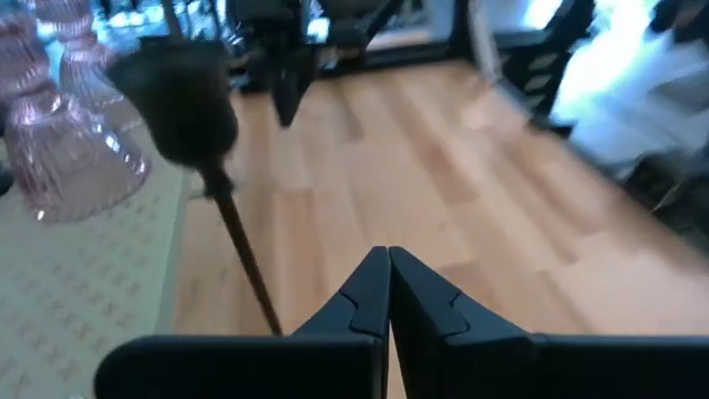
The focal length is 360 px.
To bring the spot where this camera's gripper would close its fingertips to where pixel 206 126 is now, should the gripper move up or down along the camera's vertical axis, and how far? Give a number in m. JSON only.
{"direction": "up", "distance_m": 0.040}

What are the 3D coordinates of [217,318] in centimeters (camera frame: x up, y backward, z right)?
(-10.3, -31.9, -12.5)

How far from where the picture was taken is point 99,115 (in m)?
0.222

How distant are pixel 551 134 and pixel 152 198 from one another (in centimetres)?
51.2

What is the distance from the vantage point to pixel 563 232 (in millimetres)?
366

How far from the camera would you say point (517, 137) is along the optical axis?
516mm

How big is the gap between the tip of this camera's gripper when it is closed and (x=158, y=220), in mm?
155

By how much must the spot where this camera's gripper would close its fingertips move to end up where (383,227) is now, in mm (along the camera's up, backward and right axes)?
(-7, -283, 19)

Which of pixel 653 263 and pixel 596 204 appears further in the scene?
pixel 596 204

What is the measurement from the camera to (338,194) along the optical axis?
1.451ft

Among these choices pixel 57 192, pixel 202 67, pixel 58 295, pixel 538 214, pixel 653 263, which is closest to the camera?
pixel 202 67

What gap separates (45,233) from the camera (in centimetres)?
19.5

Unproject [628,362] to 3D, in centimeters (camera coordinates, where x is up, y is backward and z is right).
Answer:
(-1.6, -3.5, 2.7)

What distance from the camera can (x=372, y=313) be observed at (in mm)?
66

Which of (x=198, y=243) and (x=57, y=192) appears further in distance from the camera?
(x=198, y=243)

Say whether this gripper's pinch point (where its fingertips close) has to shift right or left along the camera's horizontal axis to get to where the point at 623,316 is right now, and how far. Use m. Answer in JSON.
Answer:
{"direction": "right", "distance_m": 0.207}

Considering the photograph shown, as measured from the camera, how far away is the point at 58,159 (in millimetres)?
201

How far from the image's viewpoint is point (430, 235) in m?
0.378

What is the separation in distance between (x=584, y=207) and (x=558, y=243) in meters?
0.071

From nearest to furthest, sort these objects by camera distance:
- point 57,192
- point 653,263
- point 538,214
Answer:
point 57,192
point 653,263
point 538,214

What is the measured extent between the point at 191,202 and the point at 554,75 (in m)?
0.792

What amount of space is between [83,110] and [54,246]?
3.25 inches

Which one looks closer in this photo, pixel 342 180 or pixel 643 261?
pixel 643 261

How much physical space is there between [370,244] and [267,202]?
0.486 feet

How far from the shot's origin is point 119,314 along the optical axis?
0.513 feet

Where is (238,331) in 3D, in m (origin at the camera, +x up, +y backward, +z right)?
(-0.110, -0.306, -0.102)

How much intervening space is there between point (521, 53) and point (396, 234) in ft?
1.968
